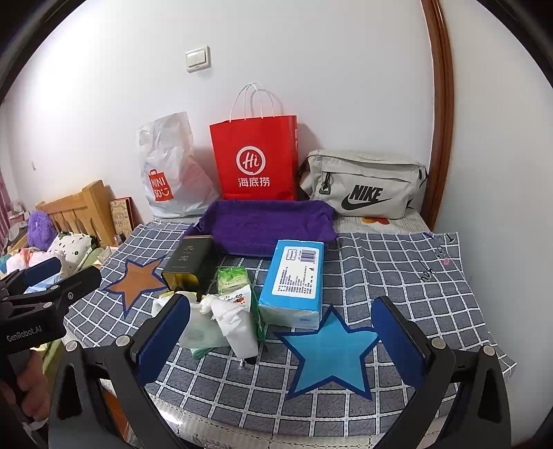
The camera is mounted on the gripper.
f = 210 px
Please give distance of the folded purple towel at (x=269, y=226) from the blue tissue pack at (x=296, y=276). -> 9.9 in
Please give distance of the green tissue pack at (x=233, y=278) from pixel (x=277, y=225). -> 8.6 in
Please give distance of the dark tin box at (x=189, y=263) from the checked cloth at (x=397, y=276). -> 15.8 in
